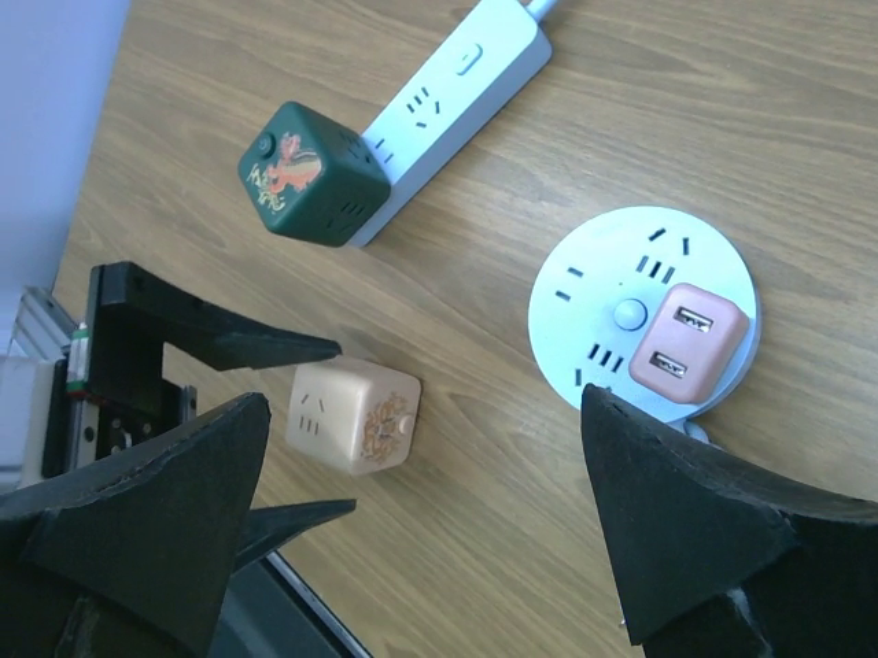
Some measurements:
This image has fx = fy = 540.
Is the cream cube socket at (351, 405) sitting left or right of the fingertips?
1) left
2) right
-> 1
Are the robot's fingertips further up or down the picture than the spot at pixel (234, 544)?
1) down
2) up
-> 2
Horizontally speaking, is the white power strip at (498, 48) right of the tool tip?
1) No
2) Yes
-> 2
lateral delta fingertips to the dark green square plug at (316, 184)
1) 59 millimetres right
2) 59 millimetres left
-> 2
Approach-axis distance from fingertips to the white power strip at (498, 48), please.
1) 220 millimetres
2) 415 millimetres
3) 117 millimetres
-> 1
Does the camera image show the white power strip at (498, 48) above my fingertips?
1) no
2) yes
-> 2
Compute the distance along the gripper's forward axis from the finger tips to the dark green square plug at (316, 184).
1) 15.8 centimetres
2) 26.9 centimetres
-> 1
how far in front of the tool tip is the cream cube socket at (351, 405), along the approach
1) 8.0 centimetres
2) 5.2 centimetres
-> 1
